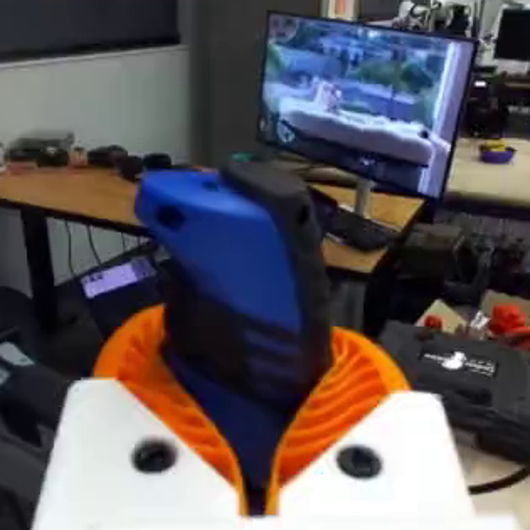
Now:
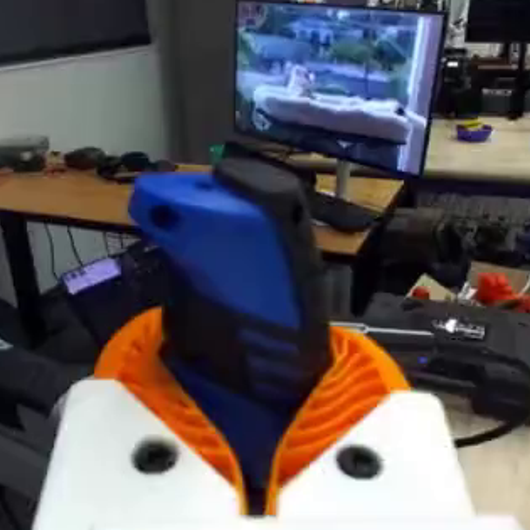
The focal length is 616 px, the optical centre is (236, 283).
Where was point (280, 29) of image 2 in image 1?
[309, 44]
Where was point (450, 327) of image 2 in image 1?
[460, 361]
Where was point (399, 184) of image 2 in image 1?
[418, 204]
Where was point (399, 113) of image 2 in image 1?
[423, 136]
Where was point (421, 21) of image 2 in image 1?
[451, 46]
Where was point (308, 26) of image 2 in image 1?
[338, 43]
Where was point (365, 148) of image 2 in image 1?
[387, 168]
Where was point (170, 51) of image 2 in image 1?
[199, 53]
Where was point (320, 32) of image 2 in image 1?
[350, 50]
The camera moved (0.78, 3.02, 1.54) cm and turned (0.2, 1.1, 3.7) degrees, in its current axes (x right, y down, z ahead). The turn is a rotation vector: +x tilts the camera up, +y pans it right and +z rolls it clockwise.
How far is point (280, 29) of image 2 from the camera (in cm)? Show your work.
Same point in image 1: (309, 44)
Lens distortion: small
Corrected for the turn = (309, 44) rotated by (-0.2, -1.1, -3.7) degrees = (282, 43)
Disparity in y = 43 − 29 = 14 px
Pixels from centre = 43 − 283 = -240 px
Depth = (focal length × move down − pixels from centre × move ahead) ÷ disparity = (616 × 3.02 − (-240) × 1.54) ÷ 14 = (1860.32 − (-369.6)) ÷ 14 = 2229.92 ÷ 14 = 159.3 cm
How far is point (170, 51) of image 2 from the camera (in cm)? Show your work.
Same point in image 1: (199, 53)
Lens distortion: small
Corrected for the turn = (199, 53) rotated by (-0.2, -1.1, -3.7) degrees = (172, 58)
Disparity in y = 58 − 51 = 7 px, too small to triangulate
Depth ≈ 345.8 cm
